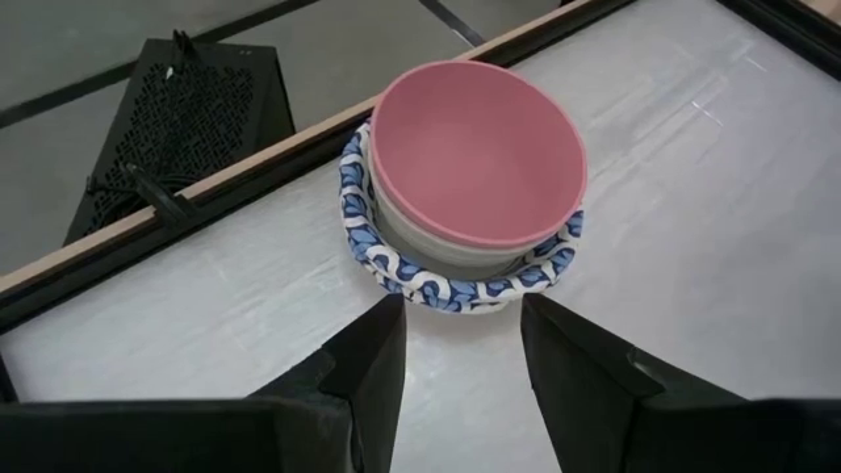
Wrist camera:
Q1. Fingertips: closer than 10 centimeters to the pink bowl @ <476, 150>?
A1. no

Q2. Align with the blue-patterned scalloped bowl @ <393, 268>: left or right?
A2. left

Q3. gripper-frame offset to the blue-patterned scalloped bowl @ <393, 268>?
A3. 3.1 centimeters to the left, 5.6 centimeters down, 15.4 centimeters forward

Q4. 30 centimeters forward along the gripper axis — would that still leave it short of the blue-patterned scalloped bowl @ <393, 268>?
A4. no

